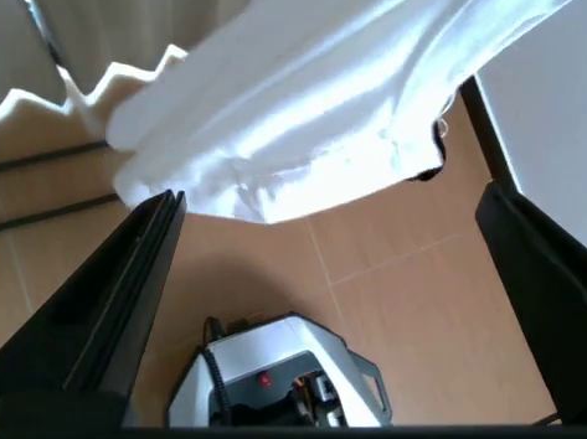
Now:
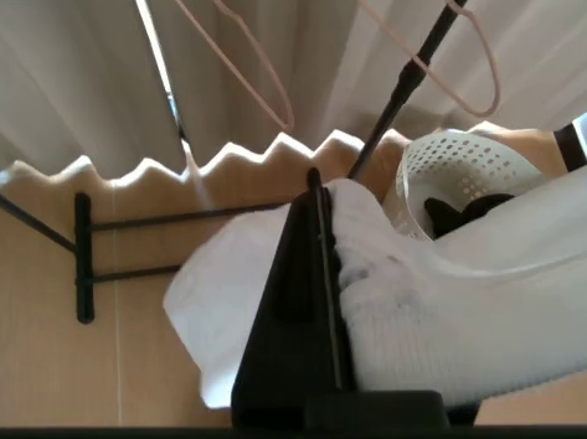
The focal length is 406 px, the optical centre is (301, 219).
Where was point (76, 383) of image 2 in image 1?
out of view
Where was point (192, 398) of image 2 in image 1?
hidden
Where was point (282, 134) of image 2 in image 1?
[172, 46]
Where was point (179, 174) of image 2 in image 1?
[59, 104]
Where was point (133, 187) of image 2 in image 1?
[4, 124]
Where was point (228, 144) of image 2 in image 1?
[113, 64]
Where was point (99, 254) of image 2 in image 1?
out of view
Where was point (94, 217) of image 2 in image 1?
out of view
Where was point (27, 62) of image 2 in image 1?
out of view
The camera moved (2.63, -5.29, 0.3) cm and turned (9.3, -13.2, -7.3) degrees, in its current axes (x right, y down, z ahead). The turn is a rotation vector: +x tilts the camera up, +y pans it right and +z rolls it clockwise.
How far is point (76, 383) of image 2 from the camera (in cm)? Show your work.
Same point in image 1: out of view, so can't triangulate
Depth ≈ 112.8 cm
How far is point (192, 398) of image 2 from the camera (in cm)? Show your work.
Same point in image 1: hidden, so can't triangulate
Depth ≈ 115.0 cm
